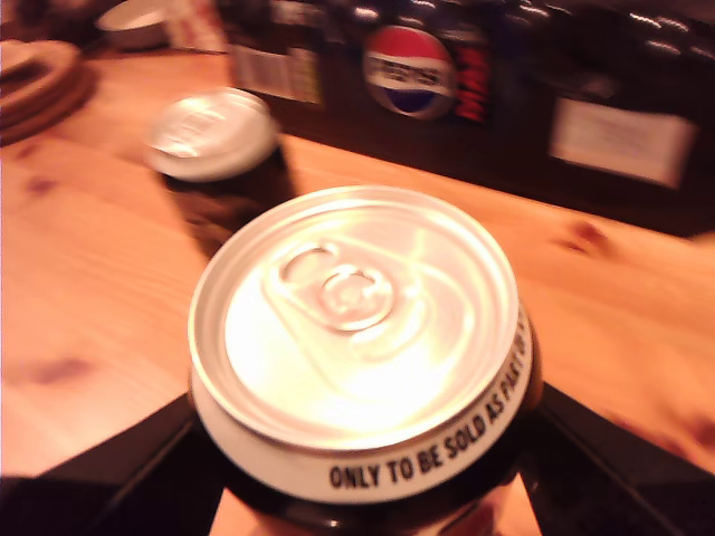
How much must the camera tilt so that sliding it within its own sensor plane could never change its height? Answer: 44 degrees
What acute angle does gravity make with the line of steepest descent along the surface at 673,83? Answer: 4 degrees
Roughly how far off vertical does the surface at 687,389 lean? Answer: 90 degrees
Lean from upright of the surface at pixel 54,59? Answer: 80 degrees
